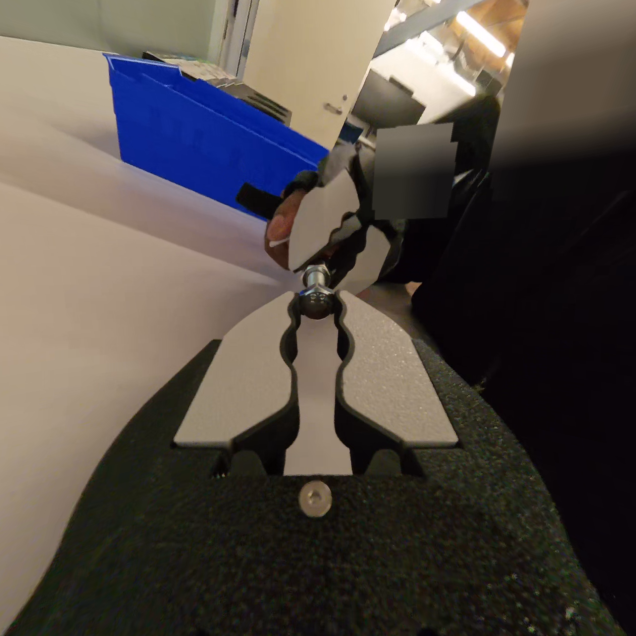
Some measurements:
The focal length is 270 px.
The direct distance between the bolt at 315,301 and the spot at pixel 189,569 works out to 9.3 cm.
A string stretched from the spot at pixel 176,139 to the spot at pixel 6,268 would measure 23.6 cm.
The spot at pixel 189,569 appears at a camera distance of 4.1 cm.
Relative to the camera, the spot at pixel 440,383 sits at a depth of 7.8 cm.
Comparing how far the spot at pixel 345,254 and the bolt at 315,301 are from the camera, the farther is the spot at pixel 345,254.
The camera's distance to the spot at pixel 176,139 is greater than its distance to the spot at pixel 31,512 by 21.4 cm.
